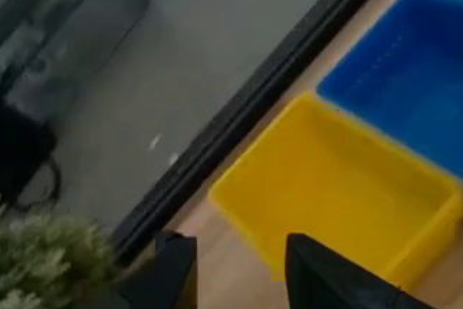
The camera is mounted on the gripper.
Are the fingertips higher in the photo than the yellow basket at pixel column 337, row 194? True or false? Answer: false
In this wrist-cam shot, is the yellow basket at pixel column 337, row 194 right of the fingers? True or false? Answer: true
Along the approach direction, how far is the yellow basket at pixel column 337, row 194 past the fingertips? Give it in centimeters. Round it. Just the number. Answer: 26
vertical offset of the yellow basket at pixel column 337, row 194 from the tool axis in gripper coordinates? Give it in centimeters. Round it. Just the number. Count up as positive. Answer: -9
